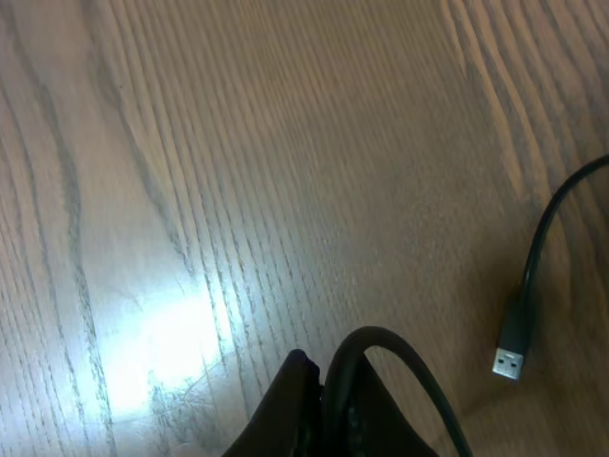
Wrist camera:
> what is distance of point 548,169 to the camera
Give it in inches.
Point 548,169 sits about 8.3 in away.
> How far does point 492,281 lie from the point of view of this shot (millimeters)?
It's about 210 mm away.
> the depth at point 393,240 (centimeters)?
The depth is 22.0 cm.
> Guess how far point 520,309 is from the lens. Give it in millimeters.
Point 520,309 sits about 205 mm away.
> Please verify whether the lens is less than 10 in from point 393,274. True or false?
True
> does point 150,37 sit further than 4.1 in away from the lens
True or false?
True
